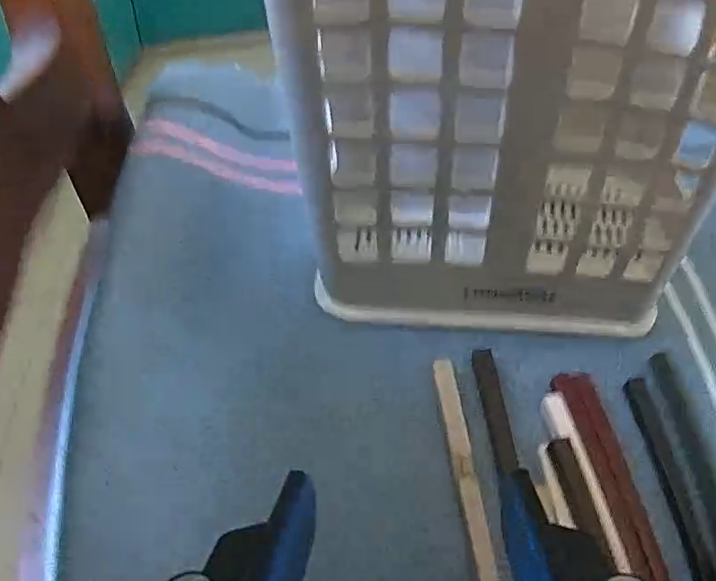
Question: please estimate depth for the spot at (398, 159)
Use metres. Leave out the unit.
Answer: 0.157

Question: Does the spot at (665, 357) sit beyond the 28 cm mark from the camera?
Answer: No.

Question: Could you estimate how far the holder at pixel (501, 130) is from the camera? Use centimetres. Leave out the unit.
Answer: 14.3

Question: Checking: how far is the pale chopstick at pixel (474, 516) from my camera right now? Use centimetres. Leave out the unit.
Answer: 15.6

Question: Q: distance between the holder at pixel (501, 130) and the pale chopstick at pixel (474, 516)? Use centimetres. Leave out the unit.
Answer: 11.4

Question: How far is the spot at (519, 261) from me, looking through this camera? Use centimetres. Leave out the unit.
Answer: 18.2

